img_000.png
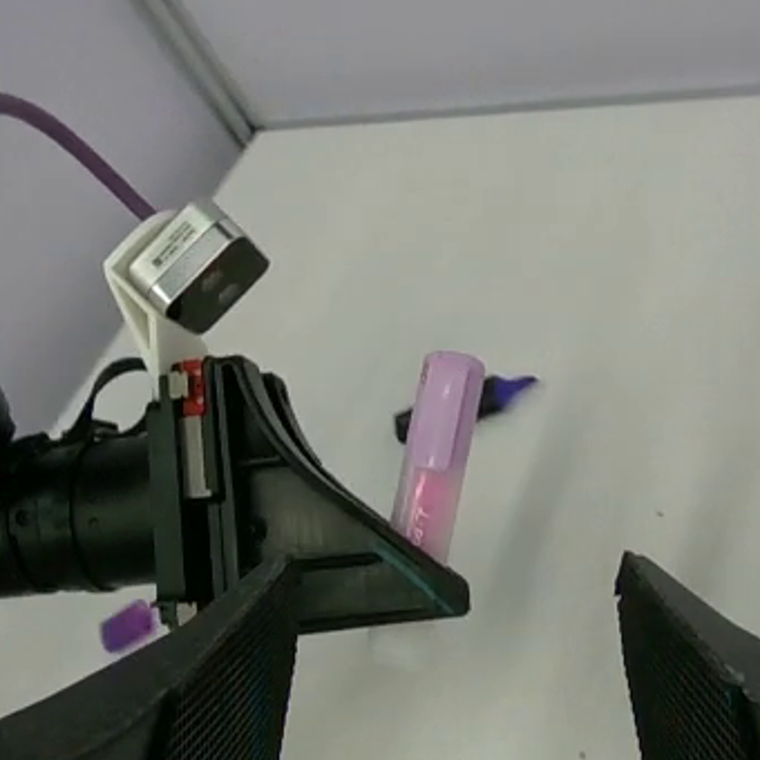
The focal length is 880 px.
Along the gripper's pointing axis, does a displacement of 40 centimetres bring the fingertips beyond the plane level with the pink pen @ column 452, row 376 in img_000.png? yes
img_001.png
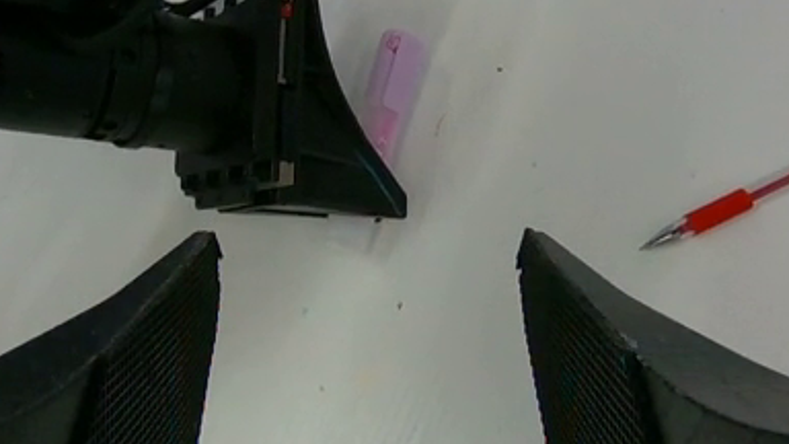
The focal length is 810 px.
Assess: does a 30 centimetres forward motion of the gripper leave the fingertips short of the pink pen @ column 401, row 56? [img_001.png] no
